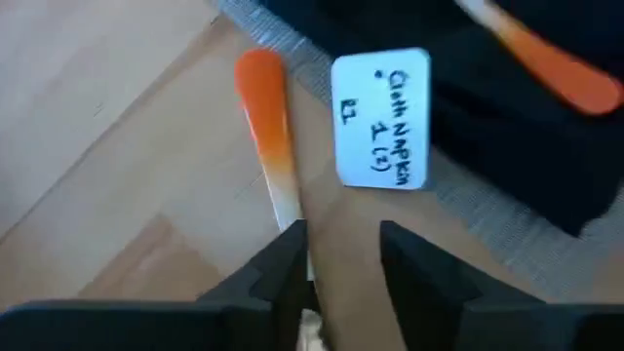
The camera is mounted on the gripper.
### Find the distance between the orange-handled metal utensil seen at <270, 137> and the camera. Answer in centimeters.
13.7 cm.

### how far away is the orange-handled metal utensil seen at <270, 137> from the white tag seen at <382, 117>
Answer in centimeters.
4.9 cm.

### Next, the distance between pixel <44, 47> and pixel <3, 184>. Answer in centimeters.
7.1 cm.

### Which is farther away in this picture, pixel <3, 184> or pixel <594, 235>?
Pixel <3, 184>.

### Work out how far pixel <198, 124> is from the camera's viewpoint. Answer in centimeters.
14.4 cm.

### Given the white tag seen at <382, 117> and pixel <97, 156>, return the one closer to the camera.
The white tag seen at <382, 117>.

